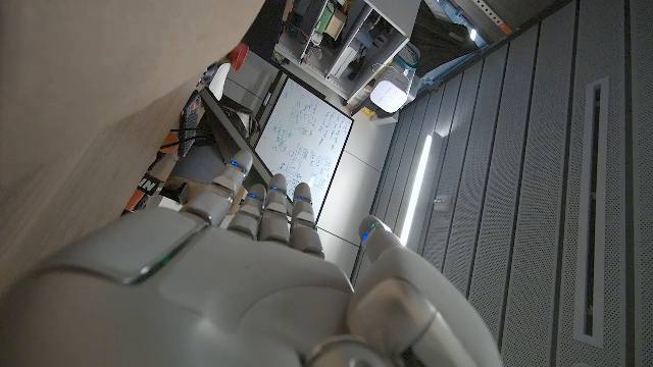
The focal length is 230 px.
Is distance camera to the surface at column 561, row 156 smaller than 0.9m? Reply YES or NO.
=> NO
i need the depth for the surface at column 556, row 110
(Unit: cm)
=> 133.8
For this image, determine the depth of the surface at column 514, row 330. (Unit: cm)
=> 112.7
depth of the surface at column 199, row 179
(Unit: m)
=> 1.548
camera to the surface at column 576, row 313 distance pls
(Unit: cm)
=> 96.9
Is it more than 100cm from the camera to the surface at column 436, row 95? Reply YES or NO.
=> YES
